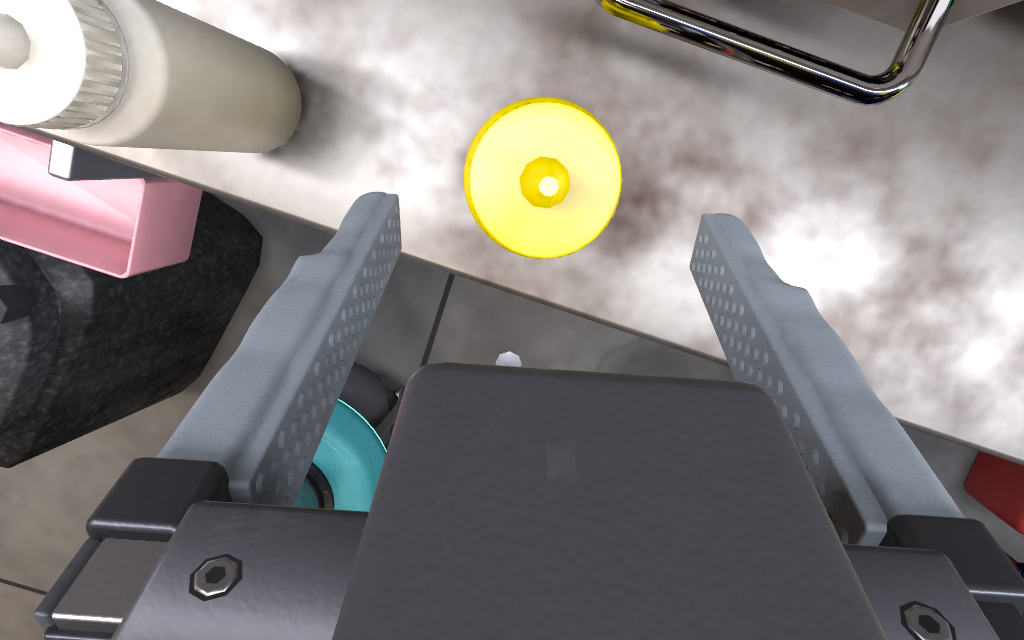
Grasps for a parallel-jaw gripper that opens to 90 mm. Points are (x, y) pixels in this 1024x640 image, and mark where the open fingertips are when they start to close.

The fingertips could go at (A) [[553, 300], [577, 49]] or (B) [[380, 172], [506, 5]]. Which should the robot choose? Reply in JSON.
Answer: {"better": "A", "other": "misses"}

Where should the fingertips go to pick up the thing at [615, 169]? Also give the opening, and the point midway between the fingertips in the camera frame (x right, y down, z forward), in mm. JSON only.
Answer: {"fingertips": [[481, 255], [609, 98]], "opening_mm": 70, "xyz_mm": [11, -50, 214]}

